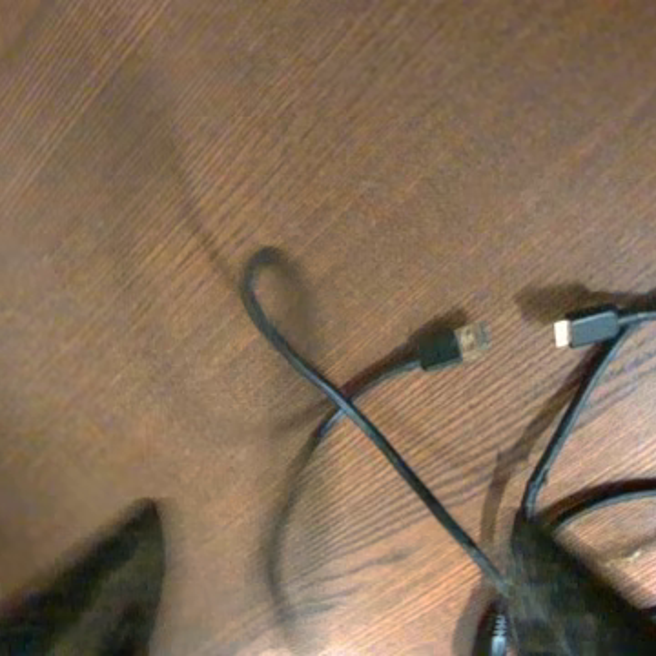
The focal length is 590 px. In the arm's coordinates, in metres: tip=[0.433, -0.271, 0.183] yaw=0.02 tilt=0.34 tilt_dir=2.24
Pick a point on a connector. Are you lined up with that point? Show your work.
Connector: at (587, 327)
Spot straight below the gripper: (428, 337)
Error right in the image ≈ 0.068 m
Error up in the image ≈ 0.009 m
Image right, in the arm's axes = (cos(yaw), sin(yaw)) = (cos(0.02), sin(0.02)) = (1.000, 0.020)
Image up, in the arm's axes = (-sin(yaw), cos(yaw)) = (-0.020, 1.000)
Move = error right × image right + error up × image up = 0.068 × (1.000, 0.020) + 0.009 × (-0.020, 1.000) = (0.068, 0.010) m
Goal = tip + move = (0.433, -0.271) + (0.068, 0.010) = (0.501, -0.261) m
Length of the move = √(0.068² + 0.010²) = 0.069 m
Lined up (within 0.02 m)? 0.069 ≥ 0.02, so no
